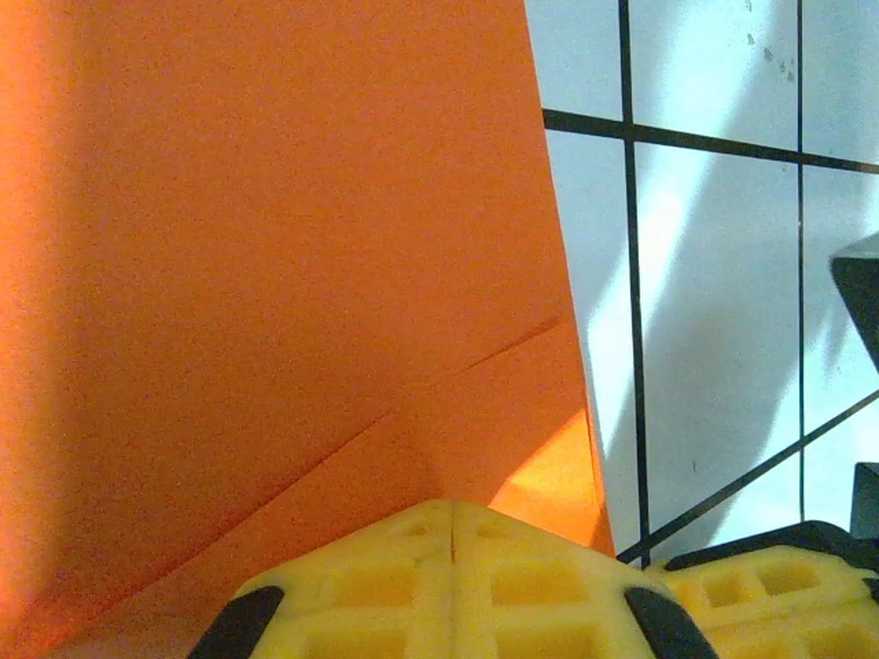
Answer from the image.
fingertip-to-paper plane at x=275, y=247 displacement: 23 millimetres to the left / 50 millimetres up / 2 millimetres forward
